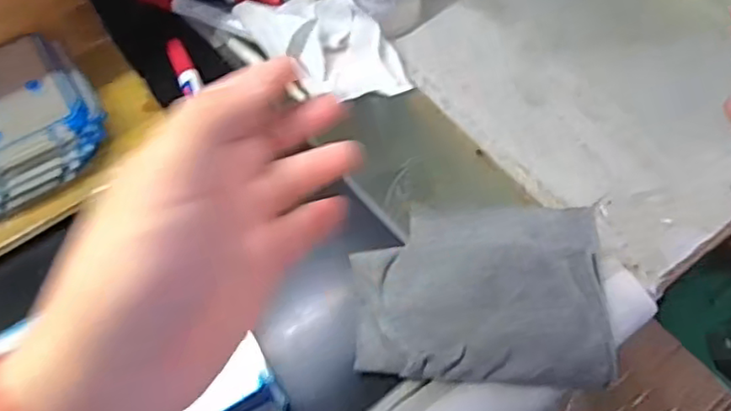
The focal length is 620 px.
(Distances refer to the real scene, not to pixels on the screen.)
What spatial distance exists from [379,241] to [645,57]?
0.321 meters

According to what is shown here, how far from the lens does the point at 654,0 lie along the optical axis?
56.3 centimetres

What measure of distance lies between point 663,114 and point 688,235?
0.170 metres

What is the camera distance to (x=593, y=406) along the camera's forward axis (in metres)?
1.037

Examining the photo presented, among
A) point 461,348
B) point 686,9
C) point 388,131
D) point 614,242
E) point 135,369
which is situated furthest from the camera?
point 686,9

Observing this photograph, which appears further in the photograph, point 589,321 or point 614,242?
point 614,242

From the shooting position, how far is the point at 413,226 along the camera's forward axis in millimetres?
455

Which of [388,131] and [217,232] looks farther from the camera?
[388,131]

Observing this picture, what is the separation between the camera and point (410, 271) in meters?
0.426

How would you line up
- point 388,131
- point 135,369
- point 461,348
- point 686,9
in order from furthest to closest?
point 686,9
point 388,131
point 461,348
point 135,369

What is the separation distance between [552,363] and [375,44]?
11.45 inches

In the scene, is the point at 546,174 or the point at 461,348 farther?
the point at 546,174

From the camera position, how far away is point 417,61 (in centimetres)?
53.4

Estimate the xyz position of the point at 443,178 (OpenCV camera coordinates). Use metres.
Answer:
(0.060, -0.021, 0.483)

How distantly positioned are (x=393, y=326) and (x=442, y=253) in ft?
0.214

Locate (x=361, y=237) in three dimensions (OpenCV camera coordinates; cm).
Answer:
(-0.3, 2.3, 45.3)

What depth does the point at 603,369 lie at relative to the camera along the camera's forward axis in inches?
15.52

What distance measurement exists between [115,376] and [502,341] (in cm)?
25.9

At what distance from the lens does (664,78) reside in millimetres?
568

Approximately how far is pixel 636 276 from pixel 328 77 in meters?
0.284

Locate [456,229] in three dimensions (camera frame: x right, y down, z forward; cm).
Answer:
(6.6, 1.7, 44.9)

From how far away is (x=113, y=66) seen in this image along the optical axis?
540 mm

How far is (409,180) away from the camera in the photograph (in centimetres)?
48.1
